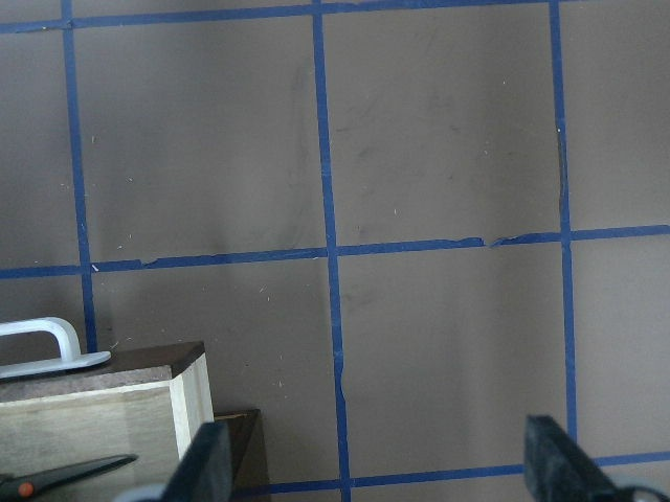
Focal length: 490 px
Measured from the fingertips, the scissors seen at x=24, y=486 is thirty-one centimetres away.
